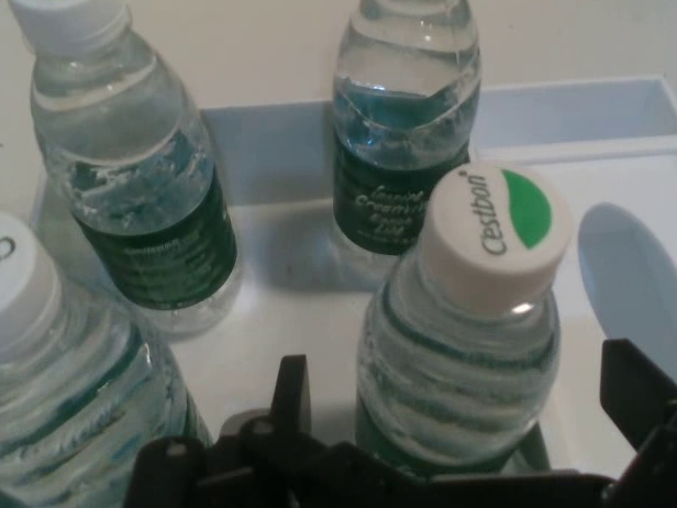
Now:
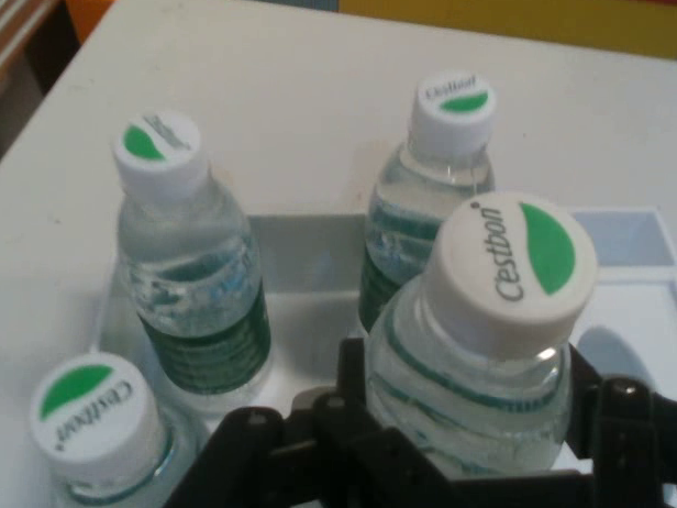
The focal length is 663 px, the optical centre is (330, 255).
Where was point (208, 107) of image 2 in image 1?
[161, 15]
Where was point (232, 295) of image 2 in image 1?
[176, 180]
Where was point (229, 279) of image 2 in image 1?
[169, 160]
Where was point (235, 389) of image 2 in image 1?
[199, 303]
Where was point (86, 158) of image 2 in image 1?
[28, 76]
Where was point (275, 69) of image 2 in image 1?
out of view
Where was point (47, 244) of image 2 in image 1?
out of view
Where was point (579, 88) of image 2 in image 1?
out of view
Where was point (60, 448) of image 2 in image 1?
out of view
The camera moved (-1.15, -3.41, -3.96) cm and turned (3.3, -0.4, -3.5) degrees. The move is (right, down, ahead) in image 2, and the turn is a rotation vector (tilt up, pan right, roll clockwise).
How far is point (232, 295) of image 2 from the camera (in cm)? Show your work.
Match in image 1: (176, 180)
Lens distortion: small
Without the rotation = (176, 180) rotated by (-3.3, 0.4, 3.5) degrees = (185, 209)
Shift in y = 209 - 295 = -86 px
Pixels from centre = 209 - 255 = -46 px
Depth = (focal length * move down - pixels from centre * move ahead) / shift = (663 * (-3.41) - (-46) * (-3.96)) / (-86) = (-2260.83 - 182.16) / (-86) = -2442.99 / (-86) = 28.4 cm
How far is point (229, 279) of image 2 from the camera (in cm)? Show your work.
Match in image 1: (169, 160)
Lens distortion: small
Without the rotation = (169, 160) rotated by (-3.3, 0.4, 3.5) degrees = (180, 189)
Shift in y = 189 - 279 = -90 px
Pixels from centre = 189 - 255 = -66 px
Depth = (focal length * move down - pixels from centre * move ahead) / shift = (663 * (-3.41) - (-66) * (-3.96)) / (-90) = (-2260.83 - 261.36) / (-90) = -2522.19 / (-90) = 28.0 cm
